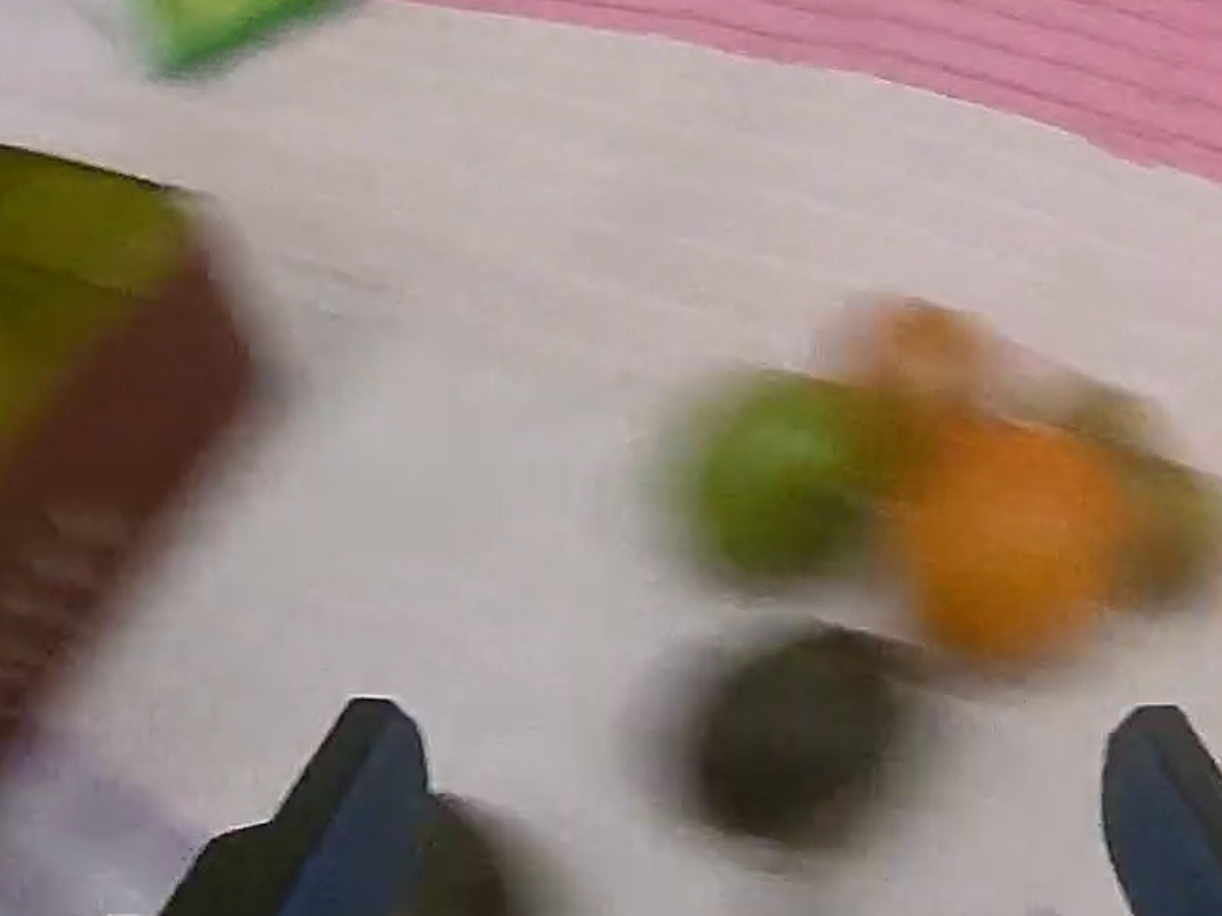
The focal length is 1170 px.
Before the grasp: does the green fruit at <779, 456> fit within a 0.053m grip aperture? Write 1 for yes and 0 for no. 1
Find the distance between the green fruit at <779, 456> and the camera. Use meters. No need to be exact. The green fruit at <779, 456> appears at a camera distance of 0.19m.
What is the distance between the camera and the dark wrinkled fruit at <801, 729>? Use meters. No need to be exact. In camera coordinates, the dark wrinkled fruit at <801, 729> has a depth of 0.16m.
